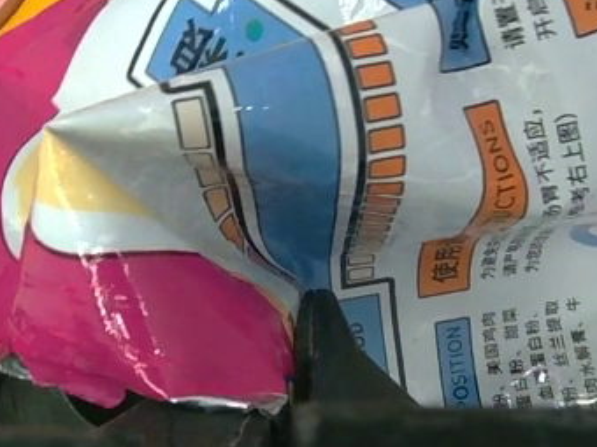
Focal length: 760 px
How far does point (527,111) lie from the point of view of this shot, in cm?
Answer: approximately 12.0 centimetres
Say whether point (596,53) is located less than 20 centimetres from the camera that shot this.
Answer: yes
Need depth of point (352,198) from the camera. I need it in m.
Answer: approximately 0.119 metres
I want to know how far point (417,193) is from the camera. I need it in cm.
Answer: approximately 12.0 centimetres
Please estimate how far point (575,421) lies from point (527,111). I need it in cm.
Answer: approximately 9.4 centimetres
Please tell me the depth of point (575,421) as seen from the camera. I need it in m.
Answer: approximately 0.033 metres
